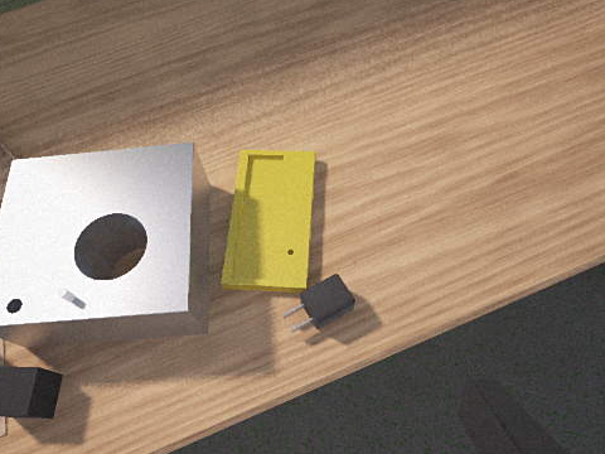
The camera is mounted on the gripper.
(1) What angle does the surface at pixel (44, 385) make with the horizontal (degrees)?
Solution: 90 degrees
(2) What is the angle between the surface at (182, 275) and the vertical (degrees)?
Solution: 88 degrees
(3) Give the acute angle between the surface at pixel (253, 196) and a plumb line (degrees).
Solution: 90 degrees
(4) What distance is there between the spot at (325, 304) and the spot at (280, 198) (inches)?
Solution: 4.2 inches
